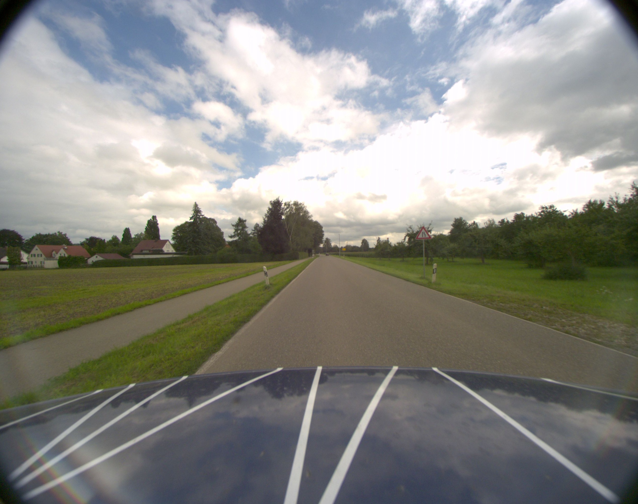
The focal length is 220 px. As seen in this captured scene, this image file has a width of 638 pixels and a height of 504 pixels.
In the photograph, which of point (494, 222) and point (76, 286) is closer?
point (76, 286)

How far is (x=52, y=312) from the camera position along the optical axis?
10.3 meters

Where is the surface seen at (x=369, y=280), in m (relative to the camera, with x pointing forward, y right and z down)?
(13.09, 2.90, 1.52)

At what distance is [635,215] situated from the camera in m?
17.9

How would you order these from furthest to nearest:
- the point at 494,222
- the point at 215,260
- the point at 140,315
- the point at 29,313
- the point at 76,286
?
the point at 215,260 > the point at 494,222 > the point at 76,286 > the point at 29,313 > the point at 140,315

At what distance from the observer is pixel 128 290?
16629 millimetres

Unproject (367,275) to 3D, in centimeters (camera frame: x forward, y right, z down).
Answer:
(1606, 338, 149)

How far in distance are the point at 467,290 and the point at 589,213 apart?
45.4m

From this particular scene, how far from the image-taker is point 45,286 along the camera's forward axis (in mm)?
22187

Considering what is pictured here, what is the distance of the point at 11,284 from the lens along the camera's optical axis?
25.3 meters

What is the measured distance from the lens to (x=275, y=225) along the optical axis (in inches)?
2736

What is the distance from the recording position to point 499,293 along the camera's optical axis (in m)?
9.02

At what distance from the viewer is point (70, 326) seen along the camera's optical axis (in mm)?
6895

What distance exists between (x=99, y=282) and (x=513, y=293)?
113 ft

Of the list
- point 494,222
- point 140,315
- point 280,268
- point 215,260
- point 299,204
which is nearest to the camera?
point 140,315

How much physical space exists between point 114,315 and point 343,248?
2355 inches

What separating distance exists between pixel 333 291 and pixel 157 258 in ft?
288

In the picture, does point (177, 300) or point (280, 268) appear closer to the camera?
point (177, 300)

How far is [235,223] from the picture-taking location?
2961 inches

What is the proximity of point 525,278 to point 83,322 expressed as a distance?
2486 centimetres

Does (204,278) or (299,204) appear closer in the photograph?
(204,278)

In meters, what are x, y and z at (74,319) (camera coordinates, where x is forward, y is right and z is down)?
(8.62, -9.46, 2.49)

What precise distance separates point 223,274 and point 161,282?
640cm
